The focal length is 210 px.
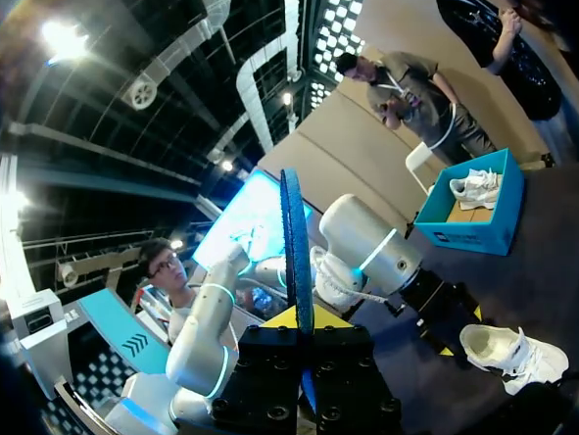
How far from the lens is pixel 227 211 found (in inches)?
71.89

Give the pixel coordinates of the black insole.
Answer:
(295, 244)

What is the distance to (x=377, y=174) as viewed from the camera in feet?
7.171

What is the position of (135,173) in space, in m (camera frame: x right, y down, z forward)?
(-4.041, -1.194, 4.214)

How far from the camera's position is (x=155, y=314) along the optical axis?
118.7cm

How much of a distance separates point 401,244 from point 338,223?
0.354ft

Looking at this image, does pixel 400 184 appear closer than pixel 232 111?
Yes

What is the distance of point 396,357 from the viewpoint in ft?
1.550

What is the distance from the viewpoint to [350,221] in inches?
12.44

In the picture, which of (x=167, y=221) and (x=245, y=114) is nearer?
(x=245, y=114)

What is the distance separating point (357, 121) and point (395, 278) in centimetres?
238.0

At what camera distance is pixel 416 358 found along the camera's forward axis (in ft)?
1.308

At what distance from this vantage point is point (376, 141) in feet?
7.213

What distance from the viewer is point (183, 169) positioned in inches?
220.93

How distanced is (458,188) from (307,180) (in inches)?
61.67

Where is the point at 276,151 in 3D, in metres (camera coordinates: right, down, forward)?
(-0.139, -0.688, 2.075)

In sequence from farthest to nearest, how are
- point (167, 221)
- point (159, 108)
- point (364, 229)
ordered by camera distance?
point (167, 221) → point (159, 108) → point (364, 229)

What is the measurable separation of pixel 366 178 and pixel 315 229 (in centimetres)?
85.4
